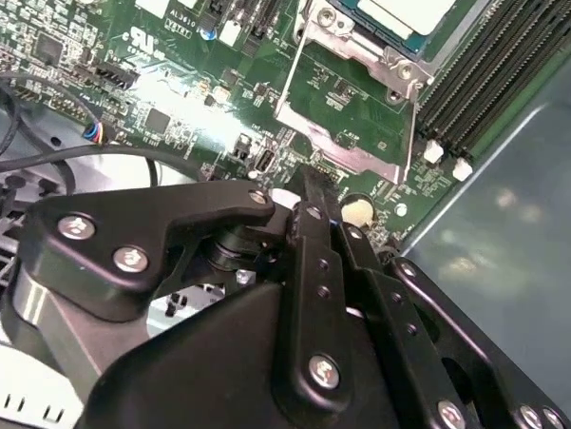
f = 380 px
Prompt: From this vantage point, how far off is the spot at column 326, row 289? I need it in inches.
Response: The spot at column 326, row 289 sits about 3.4 in away.

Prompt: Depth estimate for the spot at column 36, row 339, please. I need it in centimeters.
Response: The depth is 7.4 cm.

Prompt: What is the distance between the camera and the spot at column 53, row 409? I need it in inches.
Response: It's roughly 7.6 in from the lens.

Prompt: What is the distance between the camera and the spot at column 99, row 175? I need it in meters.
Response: Around 0.230 m.

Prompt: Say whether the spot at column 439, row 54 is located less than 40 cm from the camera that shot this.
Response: Yes

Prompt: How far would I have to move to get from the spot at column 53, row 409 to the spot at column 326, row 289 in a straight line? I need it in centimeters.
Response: roughly 18.8 cm

